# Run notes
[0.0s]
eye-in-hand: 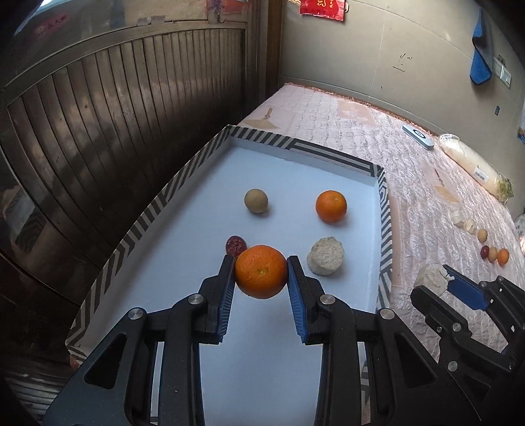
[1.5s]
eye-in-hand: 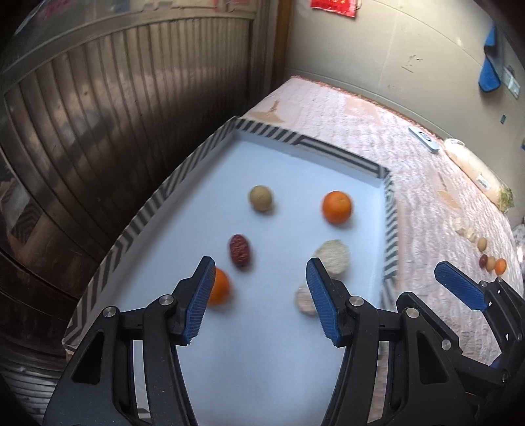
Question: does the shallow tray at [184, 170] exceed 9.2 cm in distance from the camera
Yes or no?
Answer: Yes

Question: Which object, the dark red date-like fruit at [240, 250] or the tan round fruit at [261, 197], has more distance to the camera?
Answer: The tan round fruit, I'd say.

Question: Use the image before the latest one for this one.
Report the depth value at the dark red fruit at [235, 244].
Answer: Maybe 17.2 cm.

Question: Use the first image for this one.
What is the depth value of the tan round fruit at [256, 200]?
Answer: About 20.1 cm.

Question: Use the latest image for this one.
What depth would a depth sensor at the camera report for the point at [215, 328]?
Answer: Approximately 13.9 cm.

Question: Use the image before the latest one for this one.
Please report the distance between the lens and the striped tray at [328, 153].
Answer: The depth is 24.5 cm.

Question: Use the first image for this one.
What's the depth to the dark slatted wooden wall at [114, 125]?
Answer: I'd say 21.1 cm.

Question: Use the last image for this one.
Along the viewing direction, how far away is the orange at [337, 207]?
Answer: About 18.7 cm from the camera.

